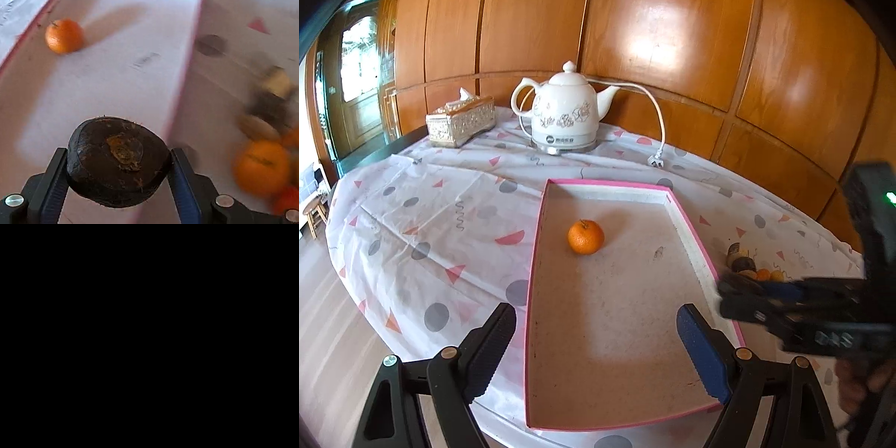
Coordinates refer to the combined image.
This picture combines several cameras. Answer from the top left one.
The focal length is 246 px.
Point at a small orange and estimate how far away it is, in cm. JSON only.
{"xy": [65, 36], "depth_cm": 24.4}
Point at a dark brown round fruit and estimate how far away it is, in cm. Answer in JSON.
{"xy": [118, 161], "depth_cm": 9.7}
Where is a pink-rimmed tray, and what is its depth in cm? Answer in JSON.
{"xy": [137, 76], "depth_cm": 22.9}
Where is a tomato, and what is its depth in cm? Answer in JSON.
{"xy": [292, 201], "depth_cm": 12.5}
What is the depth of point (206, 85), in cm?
20.9
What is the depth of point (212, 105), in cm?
19.8
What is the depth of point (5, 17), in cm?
36.9
